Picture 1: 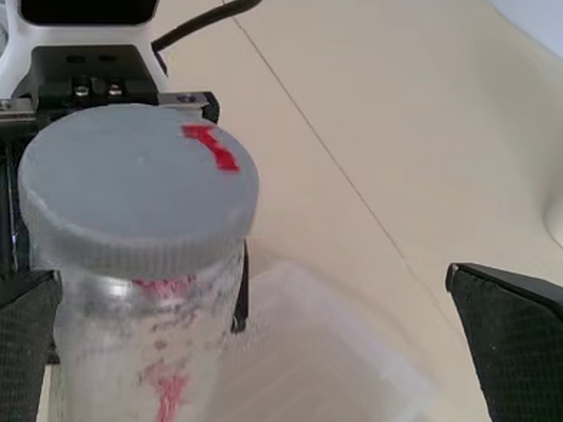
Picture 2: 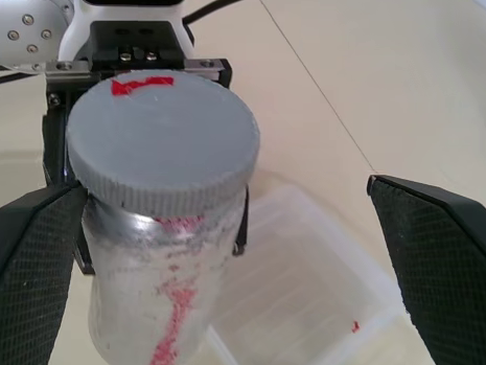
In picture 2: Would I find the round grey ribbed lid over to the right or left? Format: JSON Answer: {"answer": "left"}
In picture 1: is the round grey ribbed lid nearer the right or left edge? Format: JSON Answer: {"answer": "left"}
